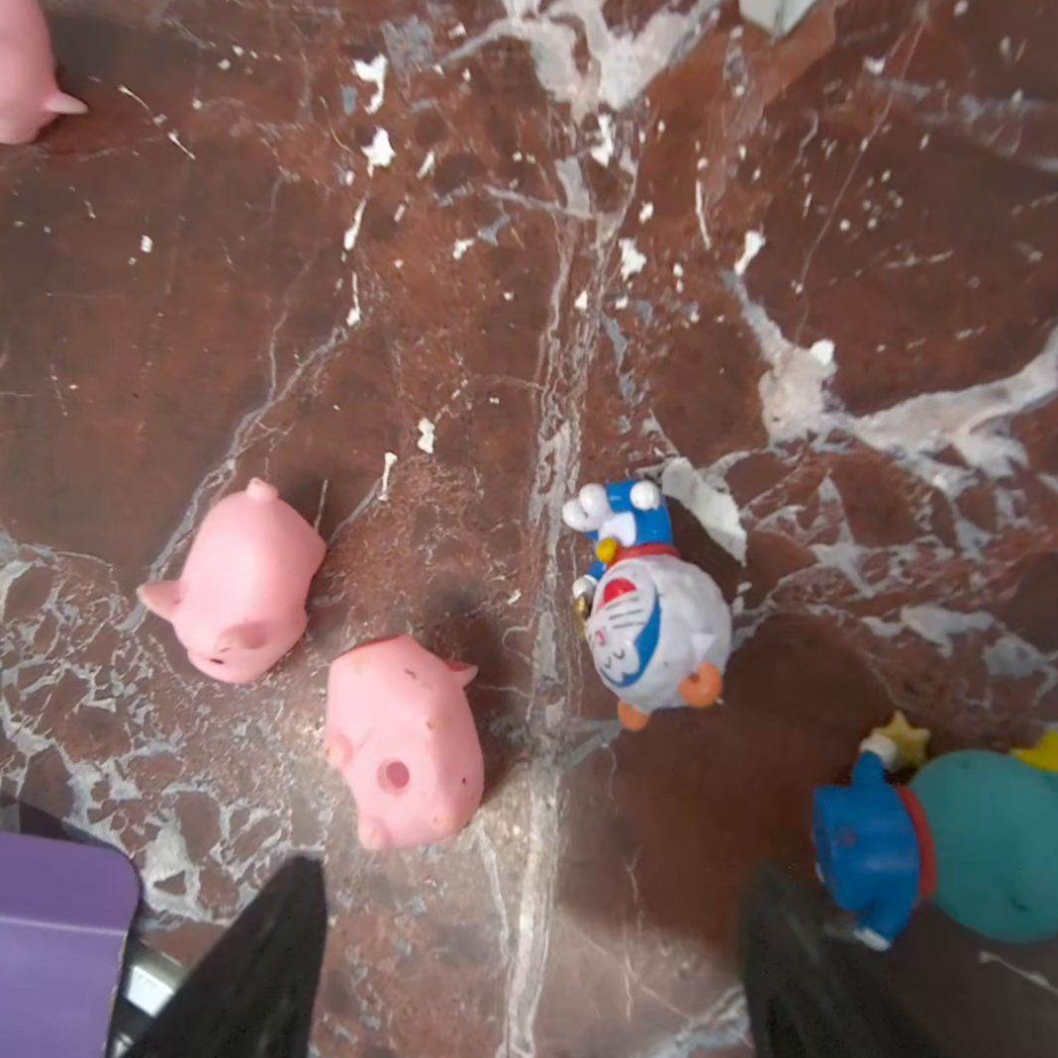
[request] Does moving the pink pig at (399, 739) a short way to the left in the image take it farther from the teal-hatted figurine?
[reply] Yes
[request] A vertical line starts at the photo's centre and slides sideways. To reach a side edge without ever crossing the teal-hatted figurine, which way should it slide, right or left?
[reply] Left
